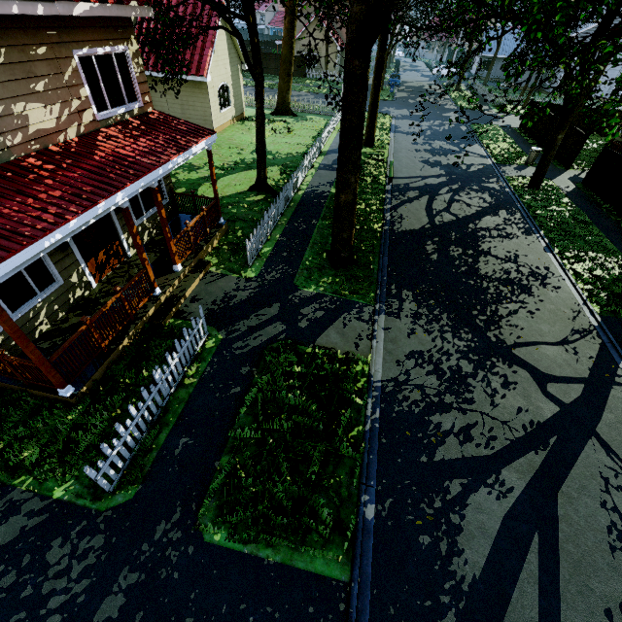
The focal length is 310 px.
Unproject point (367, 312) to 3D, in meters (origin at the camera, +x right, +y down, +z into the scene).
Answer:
(1.77, 0.05, 9.69)

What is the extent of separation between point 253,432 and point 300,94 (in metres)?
39.3

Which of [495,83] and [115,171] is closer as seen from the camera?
[115,171]

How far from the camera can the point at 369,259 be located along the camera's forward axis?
465 inches

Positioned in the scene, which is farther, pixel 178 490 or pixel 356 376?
pixel 356 376

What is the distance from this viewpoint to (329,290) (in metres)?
10.3

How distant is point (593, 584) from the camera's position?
518 cm

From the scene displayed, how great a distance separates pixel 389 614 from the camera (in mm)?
4797

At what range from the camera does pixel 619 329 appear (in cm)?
975

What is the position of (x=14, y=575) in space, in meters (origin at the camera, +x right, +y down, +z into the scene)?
(-4.51, 4.02, 4.73)

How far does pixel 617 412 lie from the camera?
761 centimetres

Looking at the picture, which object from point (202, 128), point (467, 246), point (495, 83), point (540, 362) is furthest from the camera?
point (495, 83)

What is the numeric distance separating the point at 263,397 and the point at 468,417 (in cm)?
482

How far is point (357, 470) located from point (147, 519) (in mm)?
3852

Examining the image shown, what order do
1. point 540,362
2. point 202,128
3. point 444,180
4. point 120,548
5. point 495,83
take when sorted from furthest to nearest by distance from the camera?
point 495,83 > point 444,180 > point 202,128 > point 540,362 > point 120,548

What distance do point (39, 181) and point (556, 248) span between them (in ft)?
56.7

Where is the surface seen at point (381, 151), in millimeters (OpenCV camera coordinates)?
(4910, -11141, 21672)

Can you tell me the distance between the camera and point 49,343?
7375 mm

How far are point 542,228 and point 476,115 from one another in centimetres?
2528

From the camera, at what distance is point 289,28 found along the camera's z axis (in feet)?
76.0

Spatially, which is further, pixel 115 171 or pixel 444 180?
pixel 444 180

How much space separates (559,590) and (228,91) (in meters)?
28.3

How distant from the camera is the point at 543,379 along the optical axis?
820cm
